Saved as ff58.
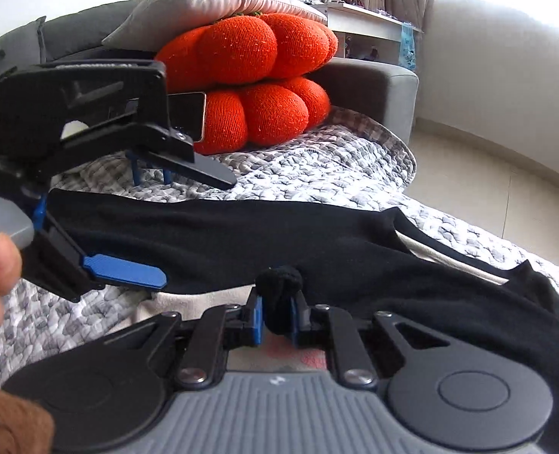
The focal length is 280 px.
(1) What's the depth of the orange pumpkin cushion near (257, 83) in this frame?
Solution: 470 mm.
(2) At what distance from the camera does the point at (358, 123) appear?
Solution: 557 mm.
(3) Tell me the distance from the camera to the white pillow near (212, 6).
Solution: 364 mm.
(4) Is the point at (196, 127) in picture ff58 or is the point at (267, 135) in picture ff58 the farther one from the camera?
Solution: The point at (267, 135) in picture ff58.
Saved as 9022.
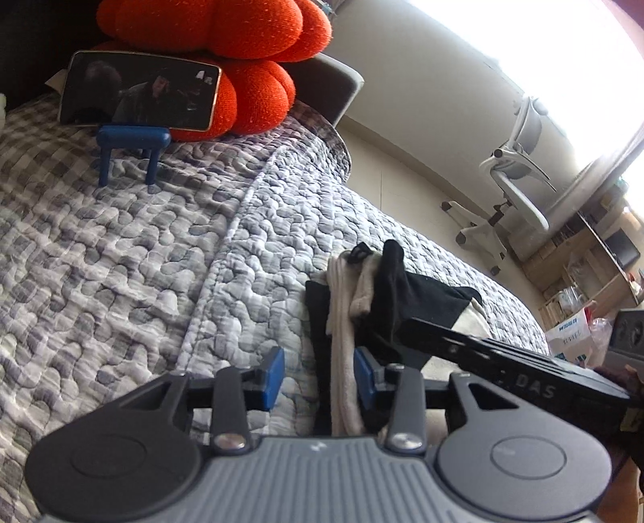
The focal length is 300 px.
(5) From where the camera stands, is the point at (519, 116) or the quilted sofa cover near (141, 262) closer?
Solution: The quilted sofa cover near (141, 262).
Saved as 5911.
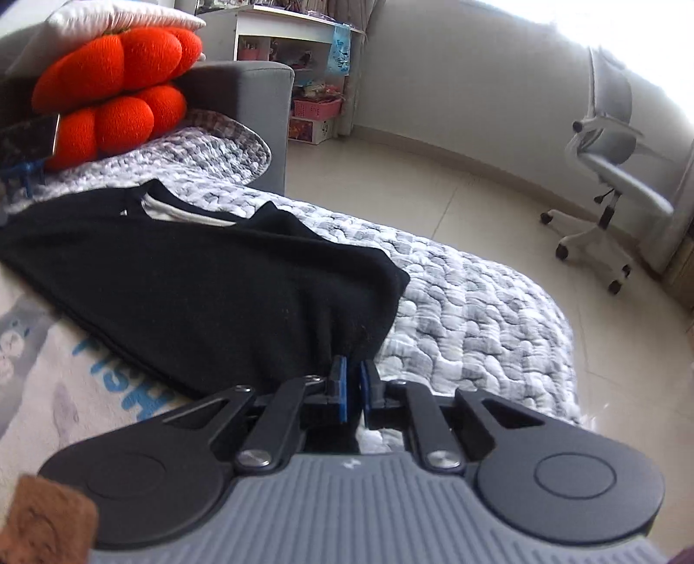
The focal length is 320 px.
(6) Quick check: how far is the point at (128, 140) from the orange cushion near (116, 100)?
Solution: 96 mm.
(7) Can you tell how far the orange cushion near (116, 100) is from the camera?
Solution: 397 mm.
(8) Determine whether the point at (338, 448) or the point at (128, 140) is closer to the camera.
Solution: The point at (338, 448).
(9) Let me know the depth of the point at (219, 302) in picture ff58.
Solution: 196 mm.
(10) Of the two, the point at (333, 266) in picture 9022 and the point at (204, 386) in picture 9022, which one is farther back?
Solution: The point at (333, 266) in picture 9022.
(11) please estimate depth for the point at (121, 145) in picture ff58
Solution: 106 mm.
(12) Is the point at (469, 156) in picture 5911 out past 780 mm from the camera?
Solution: Yes.
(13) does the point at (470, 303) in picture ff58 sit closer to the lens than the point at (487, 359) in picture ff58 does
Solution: No.
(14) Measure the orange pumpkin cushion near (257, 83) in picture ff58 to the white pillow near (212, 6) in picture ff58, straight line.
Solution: 171 mm.
